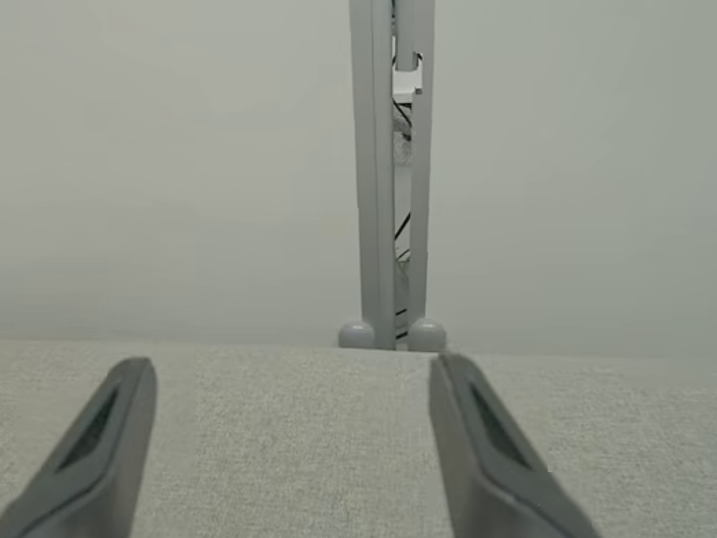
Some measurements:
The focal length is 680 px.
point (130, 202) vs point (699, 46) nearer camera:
point (699, 46)
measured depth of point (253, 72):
62 cm
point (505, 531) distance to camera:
8 cm
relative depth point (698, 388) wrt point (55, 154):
-29 cm
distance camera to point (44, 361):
42 cm
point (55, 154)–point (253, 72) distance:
23 cm
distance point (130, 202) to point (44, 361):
30 cm
